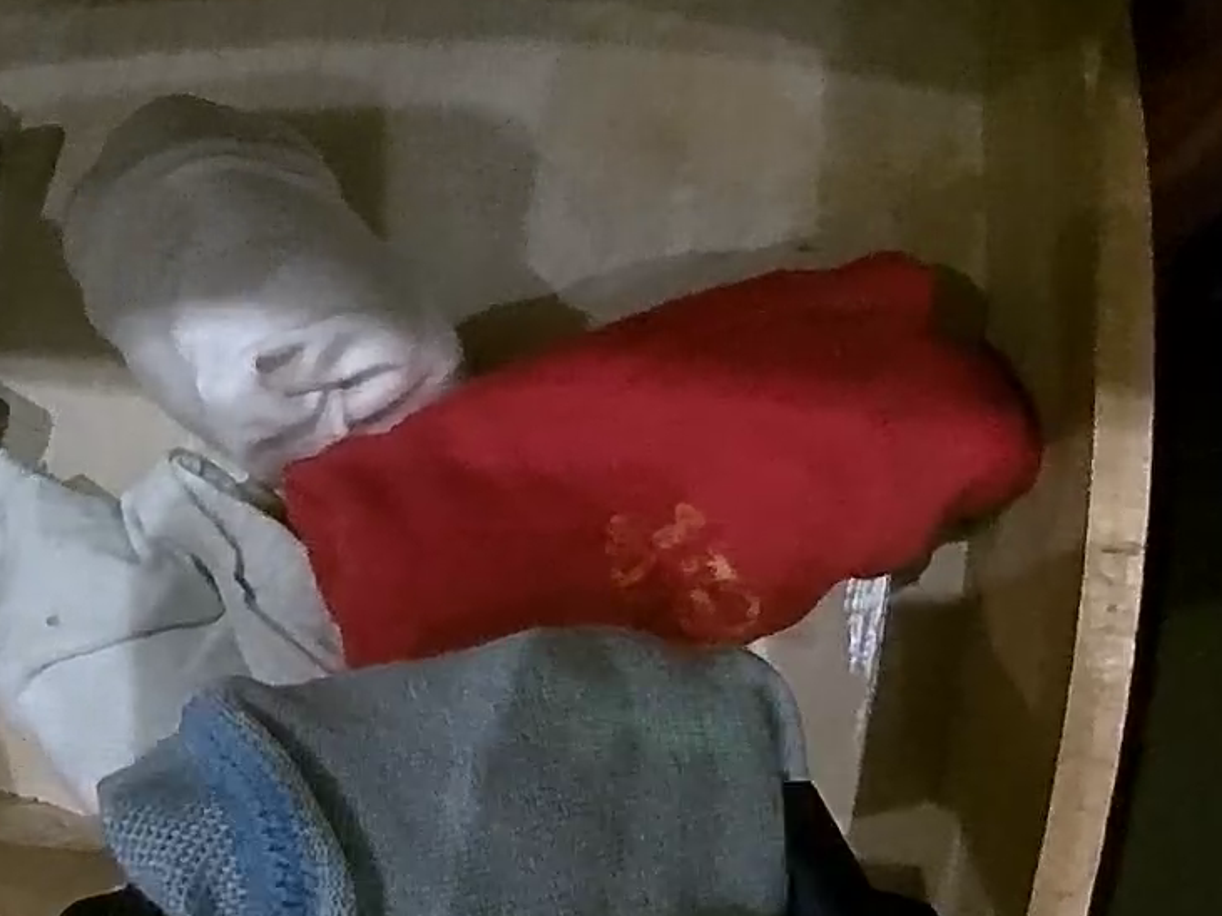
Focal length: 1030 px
Compared to the red garment seen at (672, 458), does the white roll lie to the left or the right in this wrist-camera image? Answer in JSON. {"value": "left"}
The white roll narrower than 30mm? Answer in JSON. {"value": false}
If the white roll is the reference, is the rolled blue-grey garment seen at (505, 876) closer to the camera or farther away? Answer in JSON. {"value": "closer"}
Determine whether the white roll is down or up from the red garment seen at (672, 458) in the image. Answer in JSON. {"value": "up"}
To get to the white roll in this view, which way must the rolled blue-grey garment seen at (505, 876) slide, left or right? Answer in JSON. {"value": "left"}
When the red garment seen at (672, 458) is moved over to the rolled blue-grey garment seen at (505, 876), does it end up farther from the camera or closer to it? Answer in JSON. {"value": "closer"}
Looking from the red garment seen at (672, 458) in the image, is the rolled blue-grey garment seen at (505, 876) up or down? Answer in JSON. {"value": "down"}
